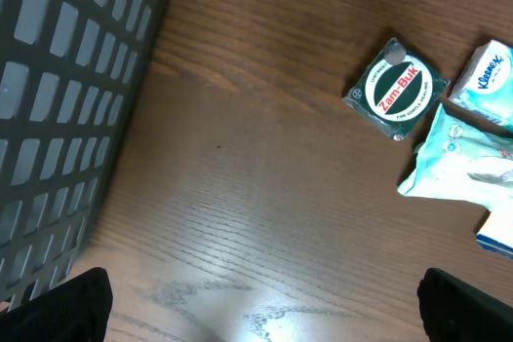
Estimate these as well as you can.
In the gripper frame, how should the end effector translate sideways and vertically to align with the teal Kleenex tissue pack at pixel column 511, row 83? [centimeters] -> 20.3 centimeters to the right, 2.8 centimeters up.
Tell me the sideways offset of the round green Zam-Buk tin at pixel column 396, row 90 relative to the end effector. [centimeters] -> 11.4 centimeters to the right.
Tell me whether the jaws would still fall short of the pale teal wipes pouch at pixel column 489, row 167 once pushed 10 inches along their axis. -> No.
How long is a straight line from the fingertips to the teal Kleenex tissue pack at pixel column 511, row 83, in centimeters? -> Approximately 28.1 centimeters.
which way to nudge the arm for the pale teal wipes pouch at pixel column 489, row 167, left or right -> Right.
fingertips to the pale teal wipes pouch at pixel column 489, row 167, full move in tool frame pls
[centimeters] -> 18.6 centimeters to the right, 3.4 centimeters down, 16.4 centimeters forward.
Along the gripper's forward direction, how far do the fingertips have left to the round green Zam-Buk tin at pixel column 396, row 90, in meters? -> Approximately 0.200 meters.
